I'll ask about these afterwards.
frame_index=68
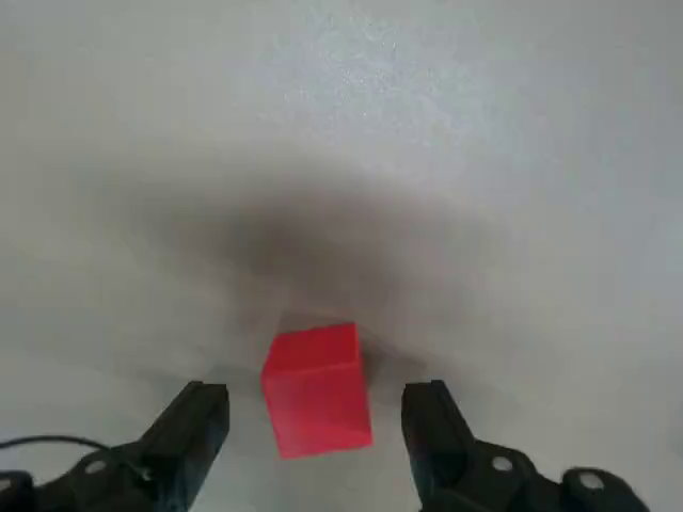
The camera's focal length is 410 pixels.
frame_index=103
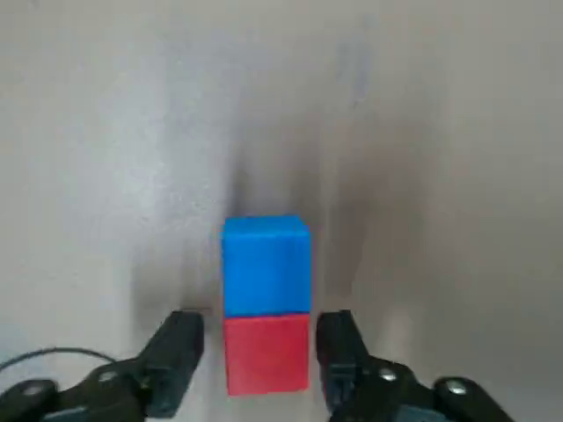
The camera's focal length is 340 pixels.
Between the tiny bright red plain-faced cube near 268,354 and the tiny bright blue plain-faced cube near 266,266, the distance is 1.4 inches.
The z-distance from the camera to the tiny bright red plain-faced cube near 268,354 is 5.4 inches.
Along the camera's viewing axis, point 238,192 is 6.4 inches out.
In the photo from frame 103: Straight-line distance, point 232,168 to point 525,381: 8.0 inches.
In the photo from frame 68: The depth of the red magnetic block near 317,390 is 5.5 inches.
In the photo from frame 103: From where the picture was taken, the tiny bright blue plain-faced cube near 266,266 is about 5.3 inches away.
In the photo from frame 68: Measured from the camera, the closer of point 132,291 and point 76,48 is point 76,48.
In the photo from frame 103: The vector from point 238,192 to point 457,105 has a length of 4.6 inches.
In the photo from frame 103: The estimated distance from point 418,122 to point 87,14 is 6.2 inches.
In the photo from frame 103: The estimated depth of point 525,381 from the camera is 7.6 inches.
